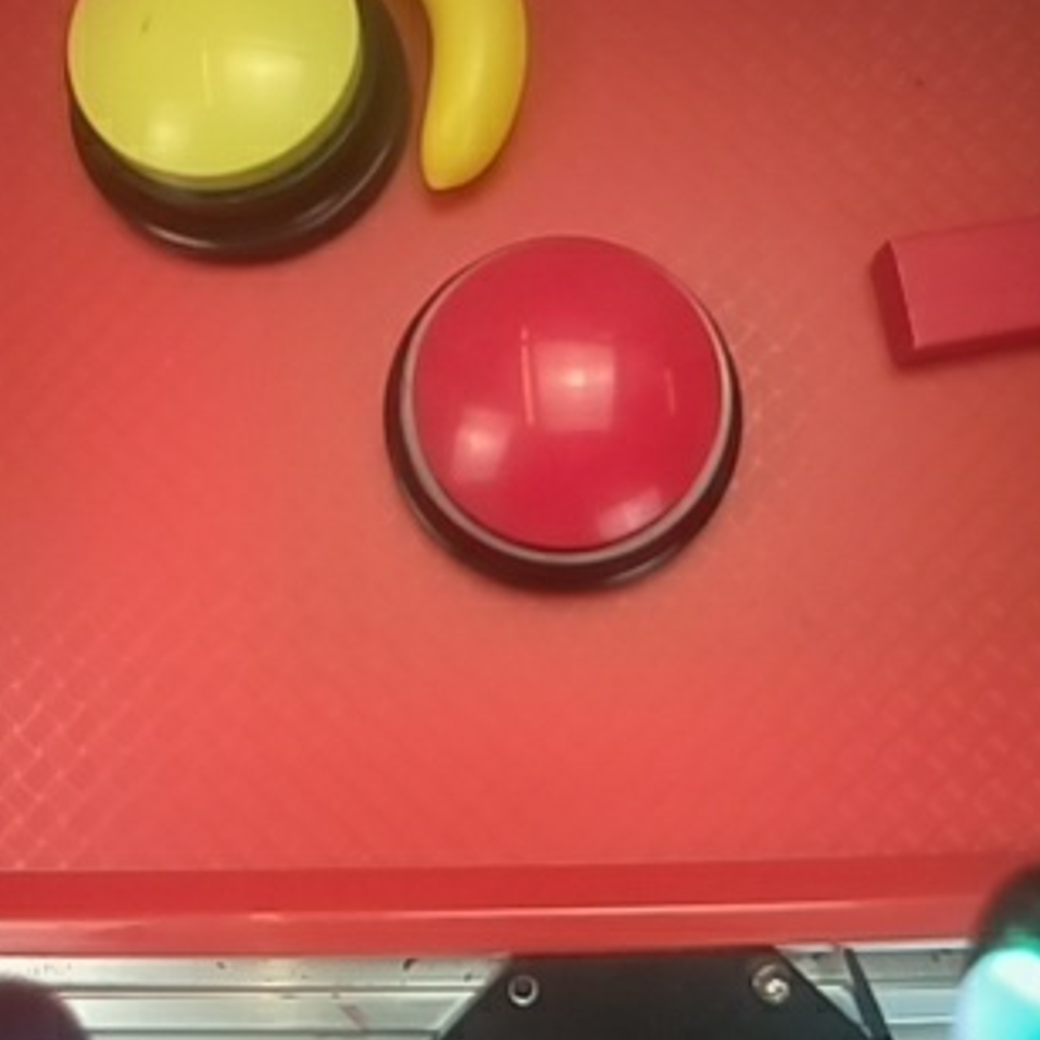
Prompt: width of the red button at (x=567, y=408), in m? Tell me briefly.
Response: 0.085 m, roughly.

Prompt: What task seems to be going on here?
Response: The robot seems to be getting ready to press a button on the table.

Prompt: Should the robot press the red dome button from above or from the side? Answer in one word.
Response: Above

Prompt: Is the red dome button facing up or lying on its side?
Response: Facing up

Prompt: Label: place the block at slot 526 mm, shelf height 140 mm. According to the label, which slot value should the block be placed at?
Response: 526 mm

